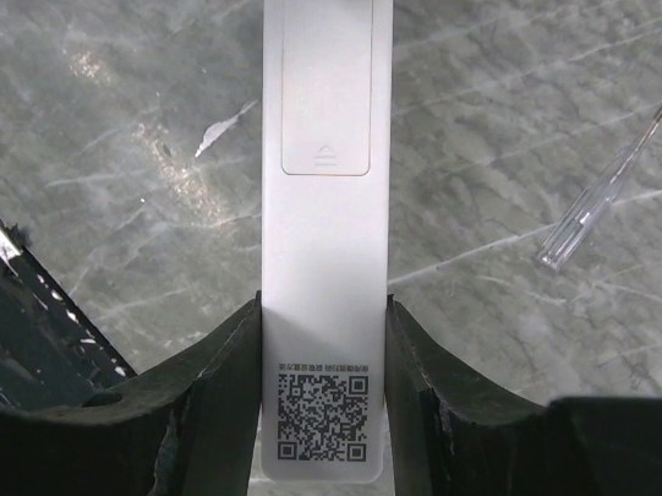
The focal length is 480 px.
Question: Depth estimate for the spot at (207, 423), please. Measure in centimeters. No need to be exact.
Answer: 8 cm.

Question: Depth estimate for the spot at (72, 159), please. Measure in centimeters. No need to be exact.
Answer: 25 cm.

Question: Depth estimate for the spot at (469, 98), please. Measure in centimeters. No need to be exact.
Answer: 23 cm.

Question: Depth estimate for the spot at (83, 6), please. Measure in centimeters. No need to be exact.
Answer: 24 cm.

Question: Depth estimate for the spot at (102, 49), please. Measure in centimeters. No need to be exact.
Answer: 24 cm.

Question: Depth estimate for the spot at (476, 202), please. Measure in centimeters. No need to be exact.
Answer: 24 cm.

